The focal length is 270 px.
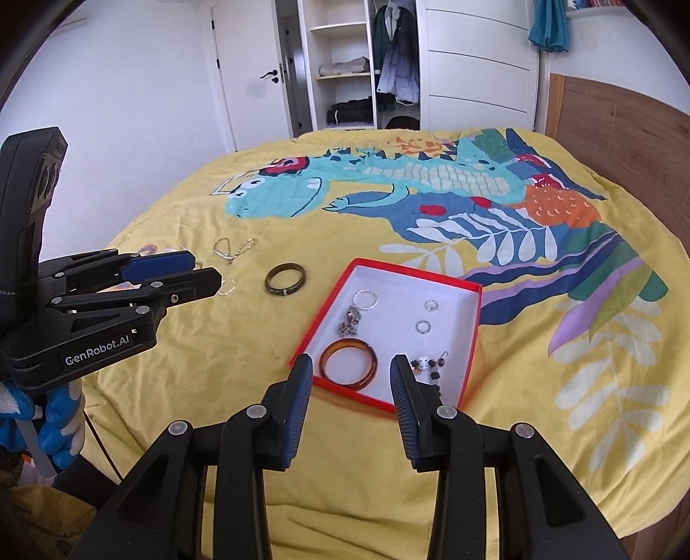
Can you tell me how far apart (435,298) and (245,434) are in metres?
0.36

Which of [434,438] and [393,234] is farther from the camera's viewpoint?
[393,234]

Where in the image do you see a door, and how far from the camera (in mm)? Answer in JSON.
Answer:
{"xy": [255, 78], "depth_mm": 1463}

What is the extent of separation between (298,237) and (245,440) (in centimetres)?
50.8

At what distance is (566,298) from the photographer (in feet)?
1.13

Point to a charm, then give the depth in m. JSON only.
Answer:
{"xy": [350, 322], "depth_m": 0.378}

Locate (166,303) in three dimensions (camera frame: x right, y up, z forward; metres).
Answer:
(-0.097, -0.005, 0.116)

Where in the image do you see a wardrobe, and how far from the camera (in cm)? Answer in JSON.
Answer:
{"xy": [345, 65], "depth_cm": 124.2}

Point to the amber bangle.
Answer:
(349, 359)

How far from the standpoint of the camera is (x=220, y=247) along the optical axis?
55.4cm

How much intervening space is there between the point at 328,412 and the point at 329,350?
0.09 meters

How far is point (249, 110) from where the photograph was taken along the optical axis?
174.3 centimetres

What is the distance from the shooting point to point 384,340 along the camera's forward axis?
355 millimetres

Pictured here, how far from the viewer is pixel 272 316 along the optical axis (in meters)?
0.40

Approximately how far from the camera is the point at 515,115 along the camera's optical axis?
110.7 centimetres

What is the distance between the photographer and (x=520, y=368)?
27.7 cm

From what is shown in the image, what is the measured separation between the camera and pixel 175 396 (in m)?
0.30

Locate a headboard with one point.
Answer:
(625,129)

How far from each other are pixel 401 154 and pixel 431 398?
3.153 feet

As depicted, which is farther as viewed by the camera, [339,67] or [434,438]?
[339,67]

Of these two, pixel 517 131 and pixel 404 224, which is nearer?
pixel 404 224

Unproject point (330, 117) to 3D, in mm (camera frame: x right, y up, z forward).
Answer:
(-145, 1220, 1545)
